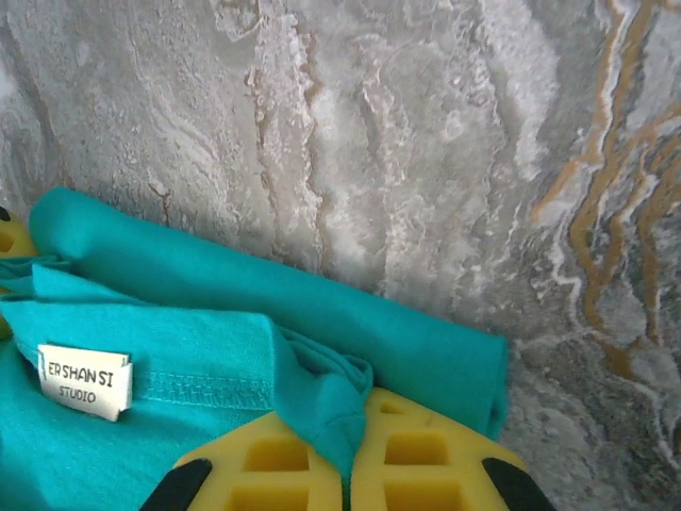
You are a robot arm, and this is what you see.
Question: What's the camera depth reading for the spot at pixel <374, 338>?
Answer: Roughly 9.0cm

Question: what is distance of the spot at pixel <392, 380> to the camera
Answer: Roughly 8.8cm

Question: Say the depth of the spot at pixel <305, 310>.
Answer: Roughly 9.7cm

Question: What distance separates the spot at pixel <559, 375> from the camera?
Answer: Roughly 8.3cm

Question: Estimate how far from the lens the spot at pixel <592, 234> is.
Answer: Roughly 8.1cm

Question: Distance of the spot at pixel <320, 426> from the lens?
Answer: Roughly 7.4cm

Question: What's the z-distance of the spot at pixel <492, 178> from the camera?
Answer: Roughly 9.1cm

